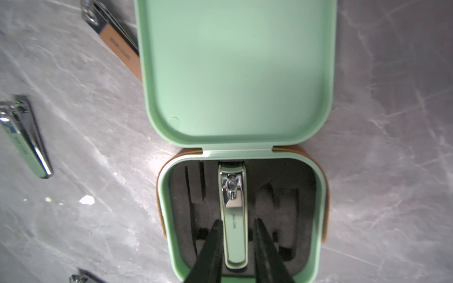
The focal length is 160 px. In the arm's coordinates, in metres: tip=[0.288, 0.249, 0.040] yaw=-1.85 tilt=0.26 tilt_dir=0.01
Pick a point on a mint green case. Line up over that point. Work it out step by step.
Mint green case: pixel (235, 73)
Where the gripper would land: (232, 212)
Gap right in the image ≈ 0.002 m
Gap up in the image ≈ 0.085 m
Image right, in the arm's axes = (cos(yaw), sin(yaw)) = (cos(-1.85), sin(-1.85)) = (-0.276, -0.961)
Image up, in the arm's axes = (-sin(yaw), cos(yaw)) = (0.961, -0.276)
Move = gap right · image right + gap up · image up = 0.002 · (-0.276, -0.961) + 0.085 · (0.961, -0.276) = (0.081, -0.025) m
Goal = tip + move = (0.288, 0.249) + (0.081, -0.025) = (0.369, 0.224) m
Distance to move = √(0.081² + (-0.025)²) = 0.085 m
Already lined up (within 0.02 m)? 0.085 ≥ 0.02, so no
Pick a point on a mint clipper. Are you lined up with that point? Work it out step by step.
Mint clipper: pixel (232, 196)
Where the gripper would land: (232, 212)
Gap right in the image ≈ 0.000 m
Gap up in the image ≈ 0.011 m
Image right, in the arm's axes = (cos(yaw), sin(yaw)) = (cos(-1.85), sin(-1.85)) = (-0.276, -0.961)
Image up, in the arm's axes = (-sin(yaw), cos(yaw)) = (0.961, -0.276)
Move = gap right · image right + gap up · image up = 0.000 · (-0.276, -0.961) + 0.011 · (0.961, -0.276) = (0.011, -0.003) m
Goal = tip + move = (0.288, 0.249) + (0.011, -0.003) = (0.299, 0.246) m
Distance to move = √(0.011² + (-0.003)²) = 0.011 m
Lined up (within 0.02 m)? 0.011 < 0.02, so yes
